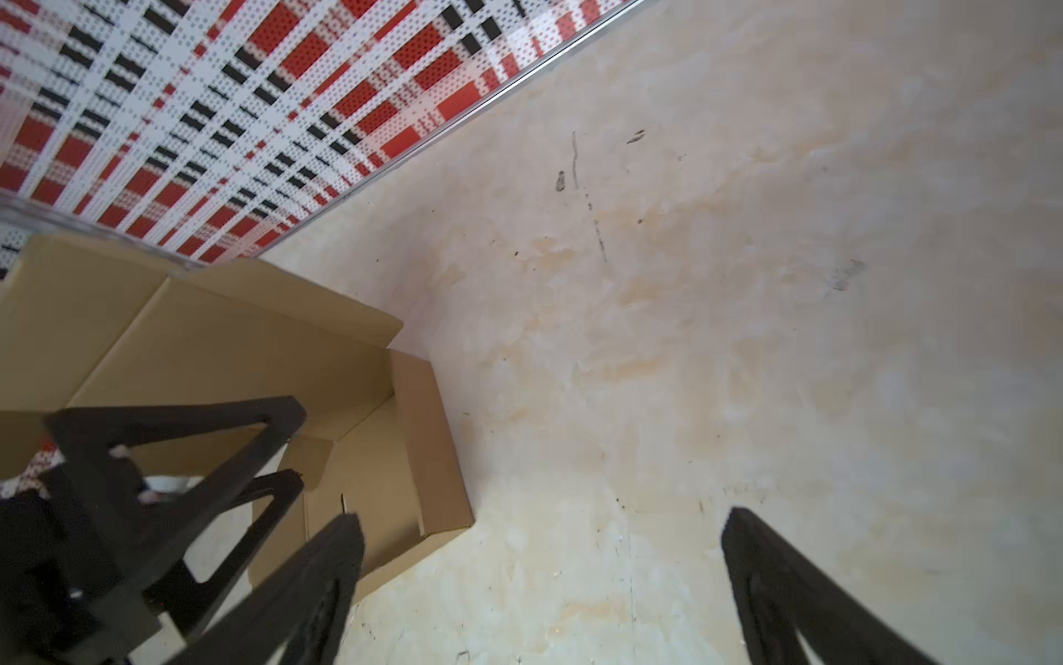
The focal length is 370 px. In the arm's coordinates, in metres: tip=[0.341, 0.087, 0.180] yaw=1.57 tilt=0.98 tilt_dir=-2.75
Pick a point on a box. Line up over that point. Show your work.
Box: pixel (119, 328)
Spot straight below the gripper: (672, 514)
Gap right in the picture ≈ -0.253 m
Gap up in the picture ≈ 0.094 m
Picture right, in the arm's axes = (cos(yaw), sin(yaw)) = (cos(1.57), sin(1.57)) = (0.001, 1.000)
Picture up, in the arm's axes = (-sin(yaw), cos(yaw)) = (-1.000, 0.001)
Move = gap right * picture right + gap up * picture up = -0.253 * (0.001, 1.000) + 0.094 * (-1.000, 0.001) = (-0.094, -0.253) m
New position = tip + move = (0.341, 0.087) + (-0.094, -0.253) = (0.247, -0.166) m
Length of the move = sqrt((-0.094)^2 + (-0.253)^2) = 0.270 m
Lined up before the move (within 0.02 m)? 0.270 >= 0.02, so no
